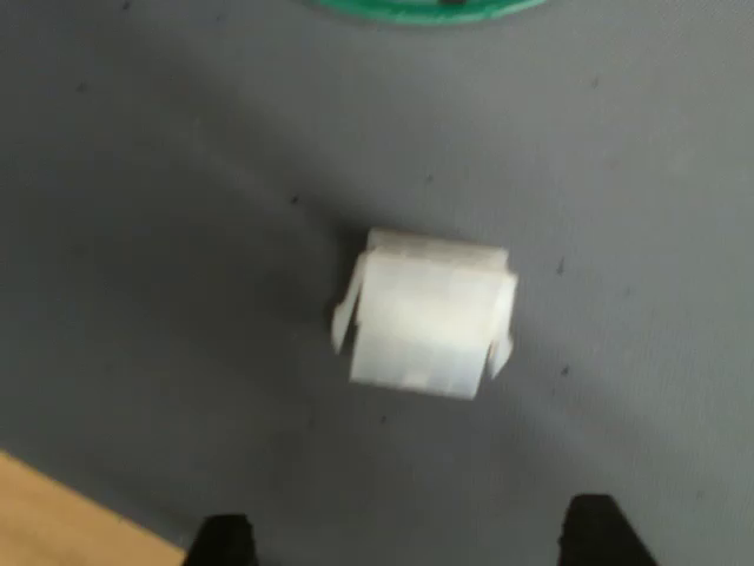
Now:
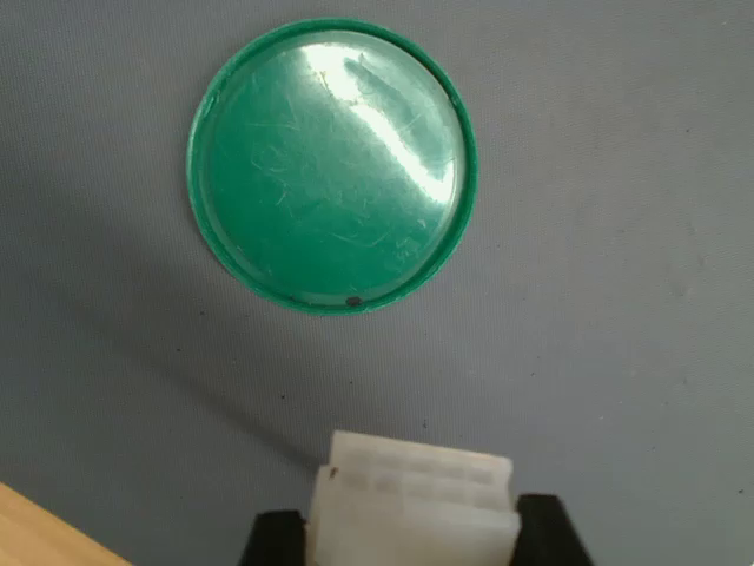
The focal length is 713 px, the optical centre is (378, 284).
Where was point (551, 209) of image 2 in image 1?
out of view
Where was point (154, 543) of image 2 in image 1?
[78, 431]
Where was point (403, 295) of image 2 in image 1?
out of view
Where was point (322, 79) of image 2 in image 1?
out of view
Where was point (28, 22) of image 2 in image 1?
out of view
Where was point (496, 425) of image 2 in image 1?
[701, 273]
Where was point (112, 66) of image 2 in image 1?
out of view
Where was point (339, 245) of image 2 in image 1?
out of view
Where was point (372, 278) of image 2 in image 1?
out of view
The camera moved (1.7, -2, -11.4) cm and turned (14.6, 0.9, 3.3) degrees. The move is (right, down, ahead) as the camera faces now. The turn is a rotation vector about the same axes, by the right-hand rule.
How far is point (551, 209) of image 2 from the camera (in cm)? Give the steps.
In image 1: out of view, so can't triangulate
Depth by eye ~ 22.7 cm
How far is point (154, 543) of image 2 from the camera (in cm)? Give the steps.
In image 1: (78, 431)
Lens distortion: small
Without the rotation = (78, 431) rotated by (-14.6, -0.9, -3.3) degrees = (51, 657)
Shift in y = 657 - 543 = 114 px
Pixels from centre = 657 - 284 = 373 px
Depth = (focal length * move down - pixels from centre * move ahead) / shift = (713 * (-2) - 373 * (-11.4)) / 114 = (-1426 - (-4252.2)) / 114 = 2826.2 / 114 = 24.8 cm
